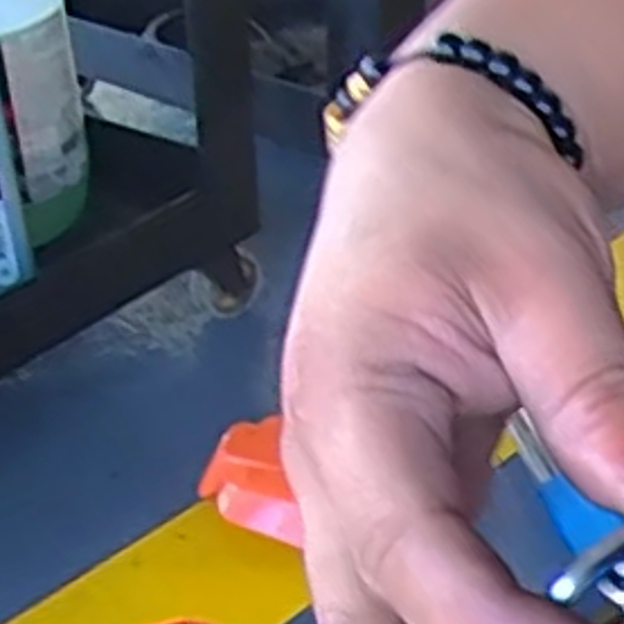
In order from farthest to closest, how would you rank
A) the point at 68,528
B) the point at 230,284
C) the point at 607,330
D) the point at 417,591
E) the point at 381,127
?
the point at 230,284, the point at 68,528, the point at 381,127, the point at 607,330, the point at 417,591

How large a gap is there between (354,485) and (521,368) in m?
0.040

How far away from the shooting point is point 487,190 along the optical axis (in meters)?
0.255

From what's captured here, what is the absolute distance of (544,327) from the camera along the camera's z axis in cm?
23.7

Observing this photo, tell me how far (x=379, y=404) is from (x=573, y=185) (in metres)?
0.063

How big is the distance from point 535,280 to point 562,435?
0.102 feet

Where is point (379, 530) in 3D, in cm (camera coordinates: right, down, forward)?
(1.2, 3.8, 21.6)

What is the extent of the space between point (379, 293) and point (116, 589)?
0.447m

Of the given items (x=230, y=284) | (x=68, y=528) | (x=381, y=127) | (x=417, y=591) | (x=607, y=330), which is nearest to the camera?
(x=417, y=591)

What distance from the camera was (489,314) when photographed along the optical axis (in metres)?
0.242

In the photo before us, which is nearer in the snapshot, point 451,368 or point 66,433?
point 451,368

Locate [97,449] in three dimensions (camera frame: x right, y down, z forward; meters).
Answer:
(-0.127, 0.081, 0.738)

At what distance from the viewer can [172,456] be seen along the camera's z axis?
0.757 meters

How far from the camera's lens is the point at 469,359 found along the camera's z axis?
0.794 feet

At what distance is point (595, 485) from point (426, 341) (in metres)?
0.041

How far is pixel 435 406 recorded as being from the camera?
0.236 m

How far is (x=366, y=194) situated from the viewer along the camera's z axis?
0.860 feet

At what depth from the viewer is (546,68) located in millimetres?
286

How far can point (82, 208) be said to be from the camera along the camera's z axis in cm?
83.4

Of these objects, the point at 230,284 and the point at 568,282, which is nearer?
the point at 568,282

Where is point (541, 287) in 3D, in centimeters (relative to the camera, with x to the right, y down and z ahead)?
(4.3, -0.5, 24.0)

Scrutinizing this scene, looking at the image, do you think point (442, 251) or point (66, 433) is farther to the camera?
point (66, 433)
